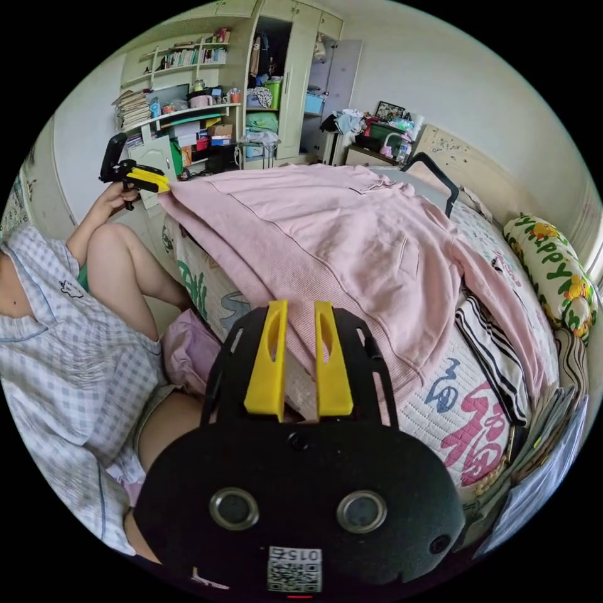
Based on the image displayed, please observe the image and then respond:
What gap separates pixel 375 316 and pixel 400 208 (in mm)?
442

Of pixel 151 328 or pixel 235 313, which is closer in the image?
pixel 235 313

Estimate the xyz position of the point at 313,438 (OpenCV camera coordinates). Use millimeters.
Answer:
(4, 41, 45)

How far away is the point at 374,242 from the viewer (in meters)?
0.301

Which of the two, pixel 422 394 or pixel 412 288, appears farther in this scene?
pixel 412 288

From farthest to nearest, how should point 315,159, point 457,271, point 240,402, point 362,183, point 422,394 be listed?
point 315,159
point 362,183
point 457,271
point 422,394
point 240,402

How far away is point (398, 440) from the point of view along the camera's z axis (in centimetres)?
4.2

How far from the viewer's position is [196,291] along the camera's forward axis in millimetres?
365

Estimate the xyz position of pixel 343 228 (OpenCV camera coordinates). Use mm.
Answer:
(75, -134, 294)

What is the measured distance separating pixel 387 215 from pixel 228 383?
48.1 centimetres

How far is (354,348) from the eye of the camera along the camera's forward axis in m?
0.082

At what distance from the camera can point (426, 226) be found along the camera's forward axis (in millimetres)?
409

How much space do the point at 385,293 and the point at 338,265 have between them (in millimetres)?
75

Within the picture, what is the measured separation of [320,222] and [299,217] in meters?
0.041

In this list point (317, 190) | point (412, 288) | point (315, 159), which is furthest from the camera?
point (315, 159)

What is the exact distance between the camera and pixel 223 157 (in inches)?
60.84

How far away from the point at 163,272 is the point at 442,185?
211.2 centimetres

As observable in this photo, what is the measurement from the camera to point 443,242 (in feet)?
1.209

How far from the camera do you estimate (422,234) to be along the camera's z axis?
1.200ft

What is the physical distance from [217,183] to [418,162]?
5.768 ft

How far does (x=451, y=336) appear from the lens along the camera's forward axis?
0.245 metres

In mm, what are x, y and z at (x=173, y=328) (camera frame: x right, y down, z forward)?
(-435, 85, 504)
